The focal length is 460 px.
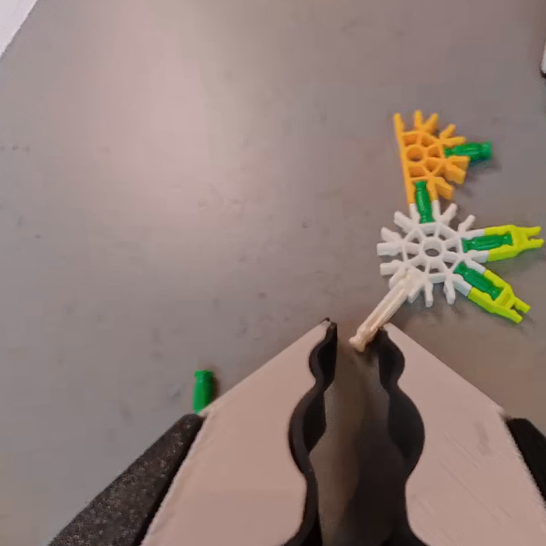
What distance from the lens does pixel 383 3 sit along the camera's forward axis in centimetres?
21.4

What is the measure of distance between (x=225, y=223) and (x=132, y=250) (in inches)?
1.41

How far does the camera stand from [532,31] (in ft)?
0.631

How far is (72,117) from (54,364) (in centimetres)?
10.3

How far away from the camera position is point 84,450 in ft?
0.522

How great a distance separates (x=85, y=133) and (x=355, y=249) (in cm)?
12.0

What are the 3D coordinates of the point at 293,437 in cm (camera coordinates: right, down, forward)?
(0.4, 3.3, 8.7)

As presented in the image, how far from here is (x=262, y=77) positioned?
21.1cm

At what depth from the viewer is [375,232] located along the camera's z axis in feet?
0.559

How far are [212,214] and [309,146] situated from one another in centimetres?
4.6

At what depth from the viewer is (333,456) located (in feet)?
0.455

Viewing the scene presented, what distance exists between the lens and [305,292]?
0.546 ft

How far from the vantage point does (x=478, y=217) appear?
0.163 meters

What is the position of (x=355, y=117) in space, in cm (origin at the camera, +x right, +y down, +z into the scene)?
(3.5, -5.9, 19.3)

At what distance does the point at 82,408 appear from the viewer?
16.6 centimetres

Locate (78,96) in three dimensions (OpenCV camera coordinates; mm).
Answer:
(-74, -67, 226)
